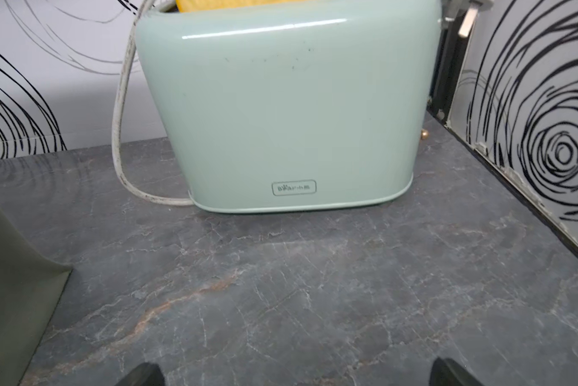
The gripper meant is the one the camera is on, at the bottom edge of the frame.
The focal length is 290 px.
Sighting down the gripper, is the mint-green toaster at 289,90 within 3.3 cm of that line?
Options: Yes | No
No

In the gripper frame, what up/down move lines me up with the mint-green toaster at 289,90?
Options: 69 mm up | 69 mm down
69 mm up

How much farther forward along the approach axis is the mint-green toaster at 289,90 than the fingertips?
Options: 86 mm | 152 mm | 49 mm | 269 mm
152 mm

